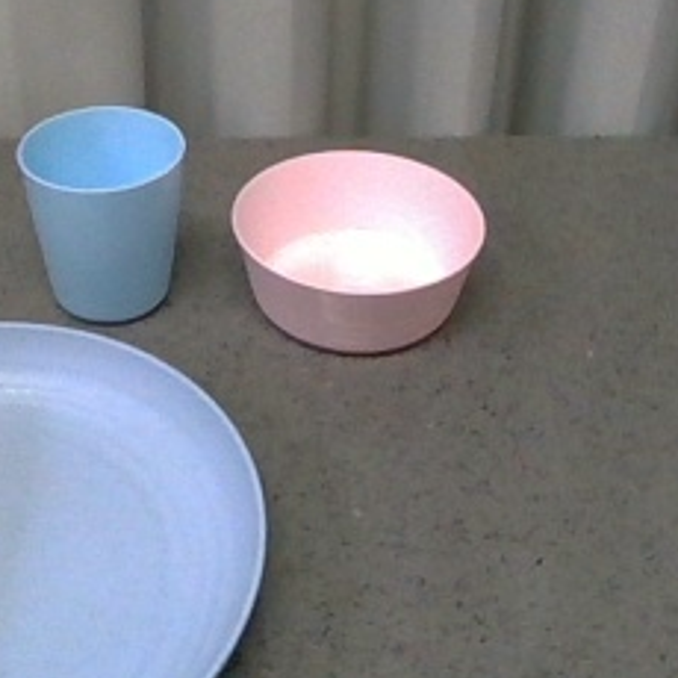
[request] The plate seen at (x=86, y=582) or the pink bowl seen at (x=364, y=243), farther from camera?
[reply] The pink bowl
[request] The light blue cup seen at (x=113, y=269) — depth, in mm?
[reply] 537 mm
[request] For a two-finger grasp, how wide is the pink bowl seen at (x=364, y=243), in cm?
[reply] 11.1 cm
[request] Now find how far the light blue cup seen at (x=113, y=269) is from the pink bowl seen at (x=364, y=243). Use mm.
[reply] 140 mm
